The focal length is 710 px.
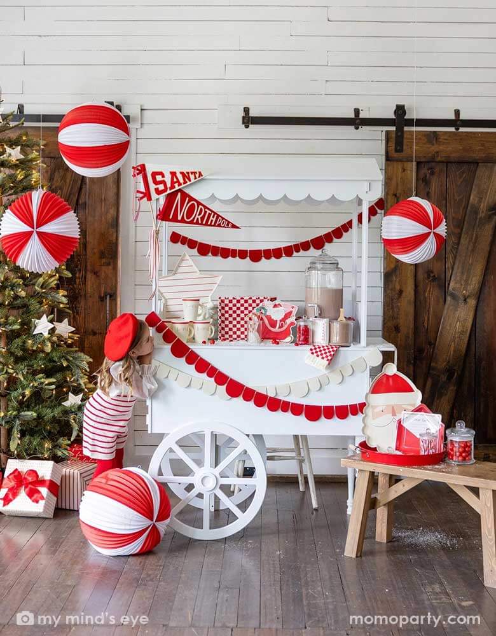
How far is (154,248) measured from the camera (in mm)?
3588

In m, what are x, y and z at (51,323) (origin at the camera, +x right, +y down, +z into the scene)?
(-1.20, 0.03, 4.31)

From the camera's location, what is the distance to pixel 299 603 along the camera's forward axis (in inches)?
107

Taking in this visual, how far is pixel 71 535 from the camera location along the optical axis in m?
3.48

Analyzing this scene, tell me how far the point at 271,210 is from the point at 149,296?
3.21 feet

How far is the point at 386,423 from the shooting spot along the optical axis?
316 centimetres

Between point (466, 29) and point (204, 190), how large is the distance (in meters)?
2.29

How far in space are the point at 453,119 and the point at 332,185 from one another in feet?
4.90

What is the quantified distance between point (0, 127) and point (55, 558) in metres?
2.45

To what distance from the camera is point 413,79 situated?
4559mm

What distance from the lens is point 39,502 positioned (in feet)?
12.2

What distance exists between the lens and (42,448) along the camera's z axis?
4.01 meters

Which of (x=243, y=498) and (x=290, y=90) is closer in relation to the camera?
(x=243, y=498)

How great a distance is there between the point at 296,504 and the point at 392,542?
798 millimetres

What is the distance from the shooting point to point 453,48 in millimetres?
4551

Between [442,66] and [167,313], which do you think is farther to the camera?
[442,66]

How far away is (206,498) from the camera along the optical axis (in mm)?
3404

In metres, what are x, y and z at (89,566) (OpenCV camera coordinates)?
(-0.69, 1.08, 3.06)

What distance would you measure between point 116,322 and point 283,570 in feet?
4.47

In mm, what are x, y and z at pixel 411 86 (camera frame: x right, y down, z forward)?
(1058, -1498, 4559)

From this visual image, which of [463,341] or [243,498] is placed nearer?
[243,498]
